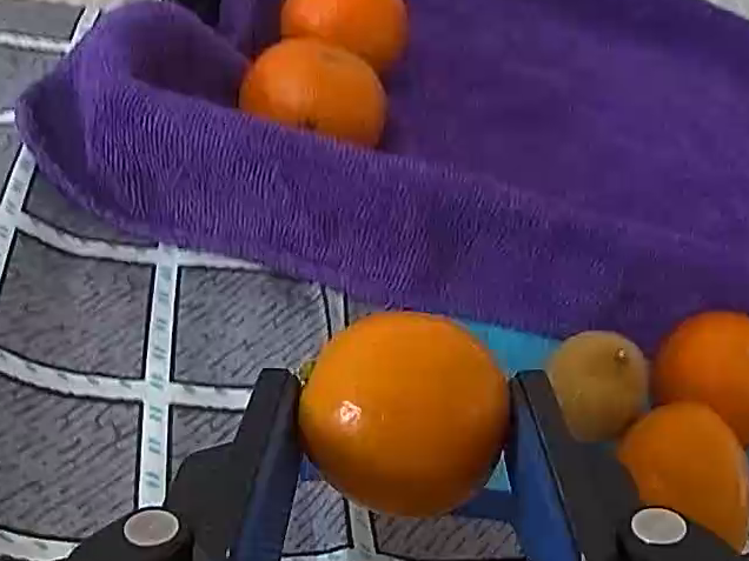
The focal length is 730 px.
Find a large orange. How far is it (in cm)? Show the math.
Position in the image: (403, 411)
Opposite edges: (314, 366), (496, 457)
Apparent span = sqrt((496 - 314)^2 + (457 - 366)^2) = 203 px
True span ≈ 3.0 cm
Distance = focal length * true span / apparent span = 730 * 3.0 / 203 = 10.8 cm
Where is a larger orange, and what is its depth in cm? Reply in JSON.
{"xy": [684, 459], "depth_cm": 14.1}
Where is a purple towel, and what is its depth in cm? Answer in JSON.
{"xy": [587, 129], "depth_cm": 26.6}
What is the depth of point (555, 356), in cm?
16.4
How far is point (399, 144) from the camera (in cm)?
22.4
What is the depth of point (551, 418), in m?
0.099
